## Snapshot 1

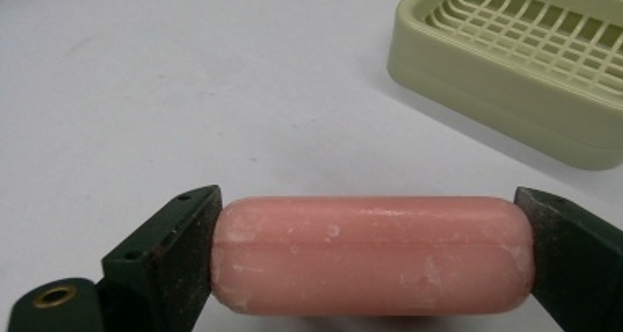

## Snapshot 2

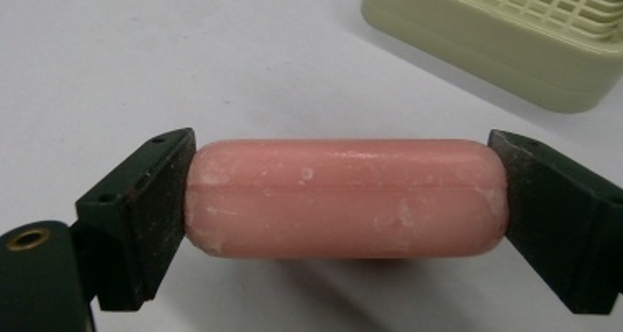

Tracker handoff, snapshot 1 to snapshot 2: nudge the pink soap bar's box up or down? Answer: up
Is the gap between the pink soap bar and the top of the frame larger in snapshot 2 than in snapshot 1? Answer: no
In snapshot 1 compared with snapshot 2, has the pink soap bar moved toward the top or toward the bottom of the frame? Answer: toward the bottom
